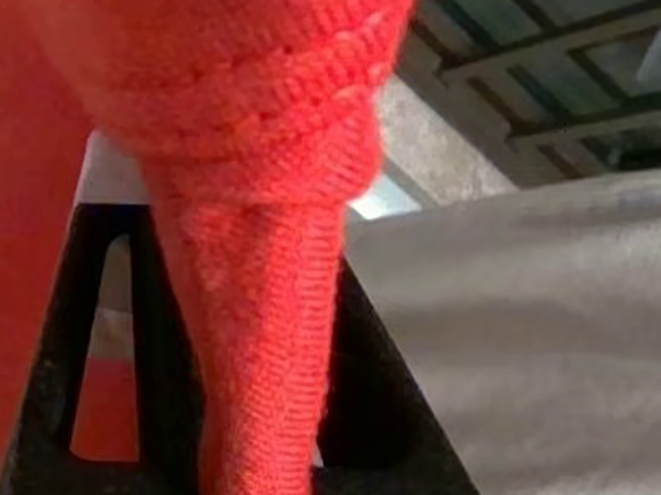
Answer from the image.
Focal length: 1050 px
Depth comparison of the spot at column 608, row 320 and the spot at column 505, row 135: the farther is the spot at column 505, row 135.
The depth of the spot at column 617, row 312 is 537 mm.
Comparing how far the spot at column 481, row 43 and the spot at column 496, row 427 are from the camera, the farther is the spot at column 481, row 43.
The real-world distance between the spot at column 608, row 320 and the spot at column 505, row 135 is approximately 907 mm.
